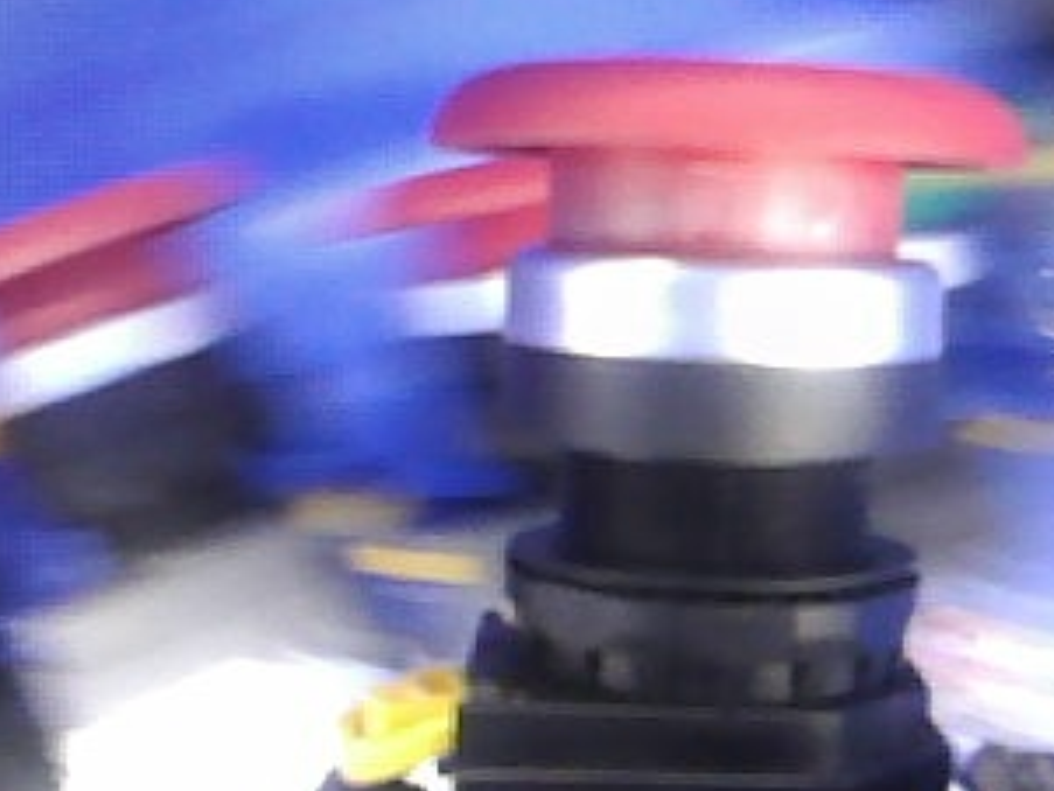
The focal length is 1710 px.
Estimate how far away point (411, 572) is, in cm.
20.3
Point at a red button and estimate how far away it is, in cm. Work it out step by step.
Position in the image: (681, 155)
Edges: (724, 257), (733, 65)
Size in pixels = √((733 - 724)² + (257 - 65)²) = 192 px
True size ≈ 1.1 cm
Distance = focal length × true size / size in pixels = 1710 × 1.1 / 192 = 9.8 cm
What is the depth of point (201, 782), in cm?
20.1
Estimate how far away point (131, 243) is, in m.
0.204
